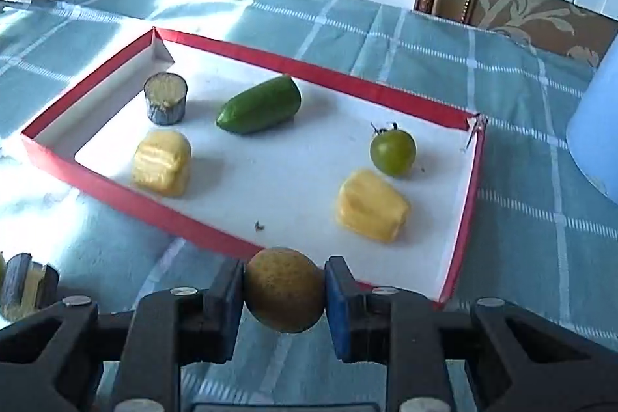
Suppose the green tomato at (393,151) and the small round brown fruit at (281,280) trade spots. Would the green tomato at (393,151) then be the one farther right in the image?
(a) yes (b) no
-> b
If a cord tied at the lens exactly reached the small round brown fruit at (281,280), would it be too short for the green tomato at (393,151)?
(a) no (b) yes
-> b
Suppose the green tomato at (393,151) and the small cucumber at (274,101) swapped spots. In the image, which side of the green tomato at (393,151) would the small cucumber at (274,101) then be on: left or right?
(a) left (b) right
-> b
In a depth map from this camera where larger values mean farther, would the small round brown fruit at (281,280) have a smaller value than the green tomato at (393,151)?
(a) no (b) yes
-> b
